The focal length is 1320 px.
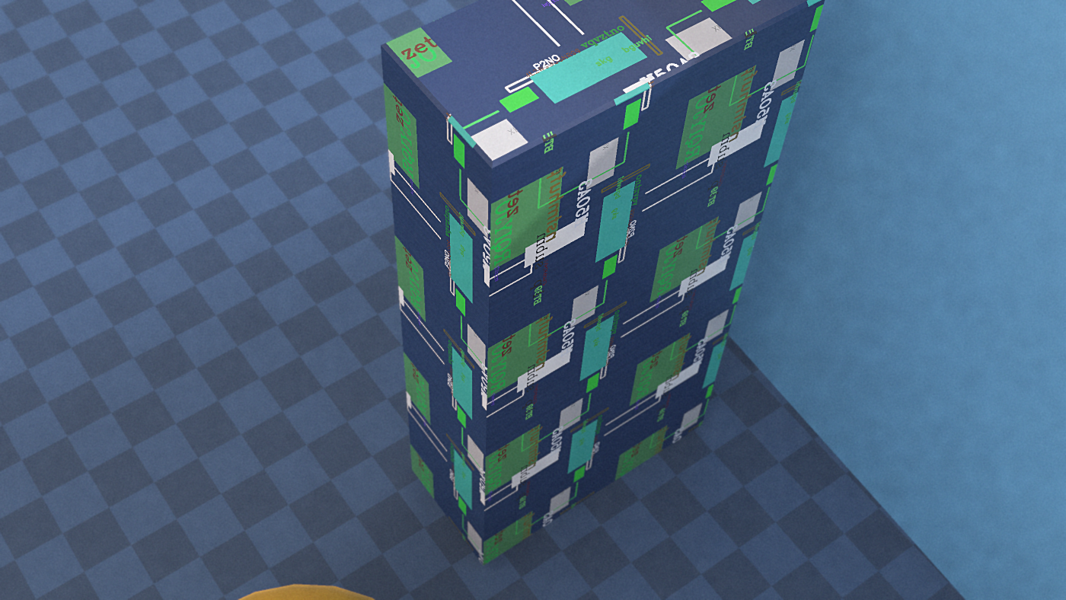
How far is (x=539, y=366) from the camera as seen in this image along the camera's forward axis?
0.317m

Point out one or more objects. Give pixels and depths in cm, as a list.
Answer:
- box [575,234]: 28.2 cm

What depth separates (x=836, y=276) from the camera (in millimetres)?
372

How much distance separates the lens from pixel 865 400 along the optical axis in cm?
38.9

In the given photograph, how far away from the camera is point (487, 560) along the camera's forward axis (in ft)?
1.280

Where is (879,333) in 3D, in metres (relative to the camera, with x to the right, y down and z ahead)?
(0.096, 0.009, 0.367)

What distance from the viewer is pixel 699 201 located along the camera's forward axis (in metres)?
0.307

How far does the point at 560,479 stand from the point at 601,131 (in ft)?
0.483

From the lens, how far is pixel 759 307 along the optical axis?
1.369 feet

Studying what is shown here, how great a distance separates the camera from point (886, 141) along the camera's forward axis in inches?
12.87

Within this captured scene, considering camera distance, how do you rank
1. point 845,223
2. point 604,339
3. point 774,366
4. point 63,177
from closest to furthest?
point 604,339 → point 845,223 → point 774,366 → point 63,177

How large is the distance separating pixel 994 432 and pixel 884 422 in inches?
1.82

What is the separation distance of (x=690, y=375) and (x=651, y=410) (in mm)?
15

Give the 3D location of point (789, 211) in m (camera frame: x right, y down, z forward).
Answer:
(0.074, -0.025, 0.378)

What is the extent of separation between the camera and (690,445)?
41.8 centimetres

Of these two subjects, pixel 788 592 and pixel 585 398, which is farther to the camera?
pixel 788 592

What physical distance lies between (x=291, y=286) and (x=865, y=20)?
218 millimetres

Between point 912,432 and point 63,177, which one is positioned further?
point 63,177
